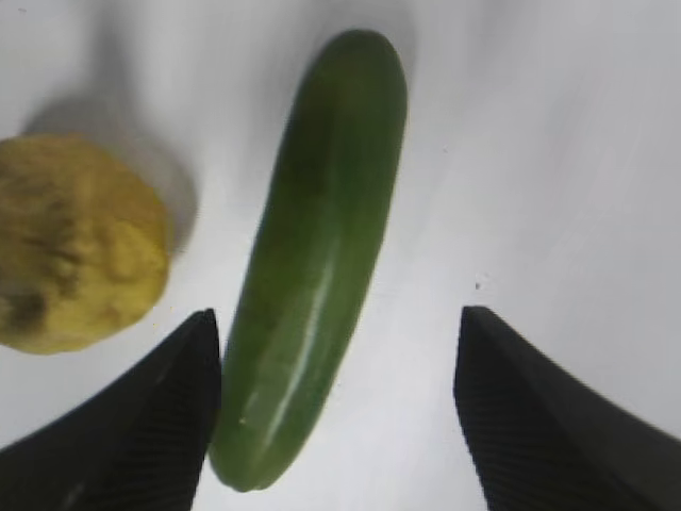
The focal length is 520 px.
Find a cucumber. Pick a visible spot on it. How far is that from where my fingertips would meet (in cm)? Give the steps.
Where the fingertips would meet: pixel (337, 345), depth ~ 12.1 cm
Cucumber: pixel (322, 226), depth ~ 17.5 cm
Ahead = object depth - fingertip depth = 17.5 - 12.1 = 5.4 cm
Right of the fingertips ~ -0.6 cm
Down from the fingertips ~ -2.9 cm
Total distance = sqrt(ahead**2 + right**2 + down**2) = sqrt(5.4**2 + (-0.6)**2 + (-2.9)**2) = 6.2 cm
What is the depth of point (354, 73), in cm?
17.5
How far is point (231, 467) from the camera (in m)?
0.195
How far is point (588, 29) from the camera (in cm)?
19.7
